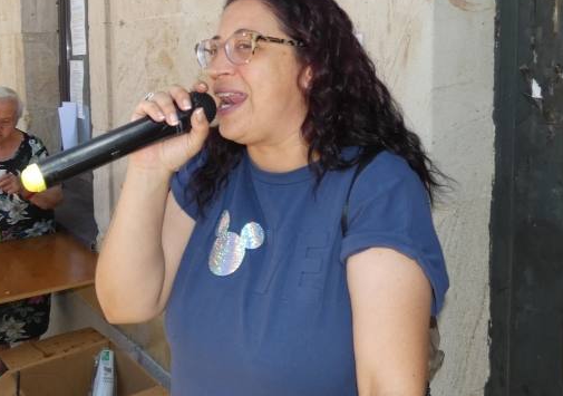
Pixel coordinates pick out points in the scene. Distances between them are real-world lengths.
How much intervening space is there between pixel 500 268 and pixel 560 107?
0.53 m

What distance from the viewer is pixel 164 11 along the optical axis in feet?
9.80

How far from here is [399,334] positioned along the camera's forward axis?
3.51 ft

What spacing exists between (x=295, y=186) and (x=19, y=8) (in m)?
4.15

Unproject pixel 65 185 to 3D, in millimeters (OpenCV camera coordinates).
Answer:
(-1621, -103, 4946)

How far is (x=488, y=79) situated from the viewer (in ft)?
6.17

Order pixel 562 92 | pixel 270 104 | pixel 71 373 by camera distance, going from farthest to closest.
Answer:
pixel 71 373
pixel 562 92
pixel 270 104

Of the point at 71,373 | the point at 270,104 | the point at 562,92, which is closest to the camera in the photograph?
the point at 270,104

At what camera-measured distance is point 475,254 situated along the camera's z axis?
1.98m

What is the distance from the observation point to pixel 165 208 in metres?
1.48

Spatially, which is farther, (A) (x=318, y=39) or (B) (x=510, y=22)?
(B) (x=510, y=22)

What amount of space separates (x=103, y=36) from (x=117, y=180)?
31.1 inches

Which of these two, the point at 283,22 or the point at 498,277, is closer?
the point at 283,22

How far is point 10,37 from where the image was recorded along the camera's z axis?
4991 mm

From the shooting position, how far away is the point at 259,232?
131cm

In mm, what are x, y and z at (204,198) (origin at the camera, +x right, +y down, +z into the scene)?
(-168, -3, 1445)

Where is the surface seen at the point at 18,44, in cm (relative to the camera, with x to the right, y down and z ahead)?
(-198, -116, 485)

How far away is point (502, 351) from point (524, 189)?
1.69 ft

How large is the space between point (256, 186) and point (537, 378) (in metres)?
1.12

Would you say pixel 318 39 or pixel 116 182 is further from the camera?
pixel 116 182

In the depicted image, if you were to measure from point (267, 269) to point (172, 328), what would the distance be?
0.29m

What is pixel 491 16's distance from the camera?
6.03 feet

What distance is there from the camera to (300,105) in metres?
1.34
